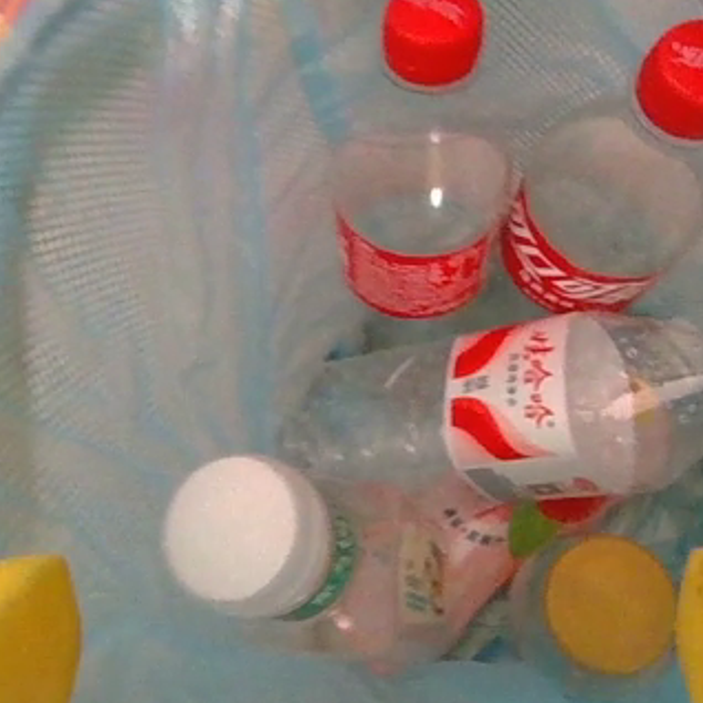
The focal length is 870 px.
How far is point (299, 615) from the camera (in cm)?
24.1
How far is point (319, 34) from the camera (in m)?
0.269
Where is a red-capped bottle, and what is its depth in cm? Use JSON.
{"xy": [609, 202], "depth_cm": 28.1}
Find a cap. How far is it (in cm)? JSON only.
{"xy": [246, 542], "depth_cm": 21.7}
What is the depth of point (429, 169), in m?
0.297
